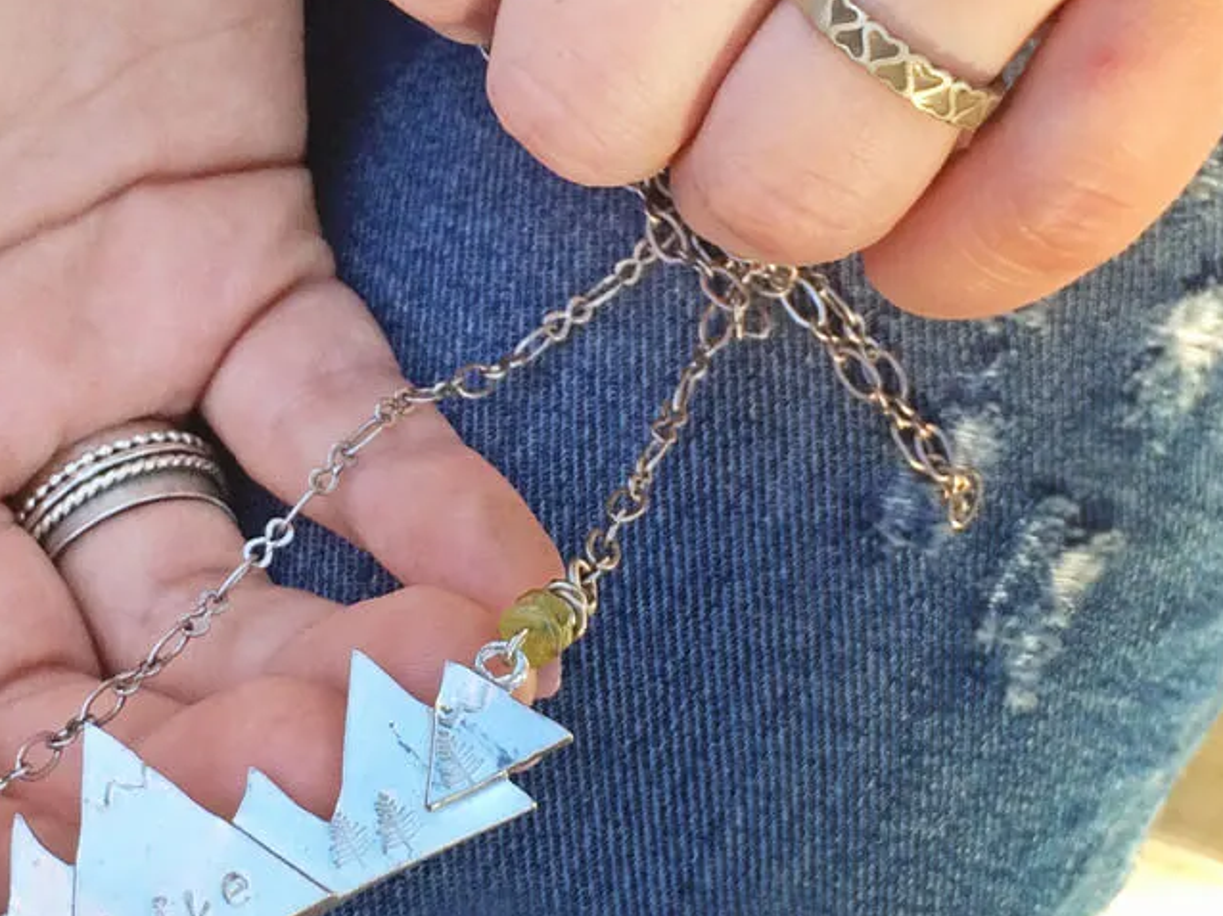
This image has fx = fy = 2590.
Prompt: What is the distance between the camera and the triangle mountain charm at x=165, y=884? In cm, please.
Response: The camera is 22.5 cm from the triangle mountain charm at x=165, y=884.

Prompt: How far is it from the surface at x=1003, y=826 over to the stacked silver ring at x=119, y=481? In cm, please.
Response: Straight line: 9.7 cm.

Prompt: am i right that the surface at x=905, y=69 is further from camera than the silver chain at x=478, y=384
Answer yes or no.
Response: no

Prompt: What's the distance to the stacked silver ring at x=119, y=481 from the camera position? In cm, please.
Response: Estimated at 26.0 cm.

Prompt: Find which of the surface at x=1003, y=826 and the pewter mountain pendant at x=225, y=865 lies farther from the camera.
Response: Looks like the surface at x=1003, y=826.

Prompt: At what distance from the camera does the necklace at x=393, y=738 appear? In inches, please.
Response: It's about 9.0 in away.

